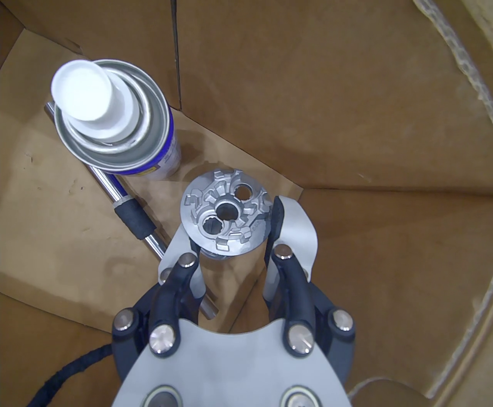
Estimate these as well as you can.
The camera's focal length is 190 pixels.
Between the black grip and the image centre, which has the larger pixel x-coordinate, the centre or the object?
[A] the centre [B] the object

[A]

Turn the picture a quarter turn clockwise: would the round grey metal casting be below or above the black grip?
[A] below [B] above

[A]

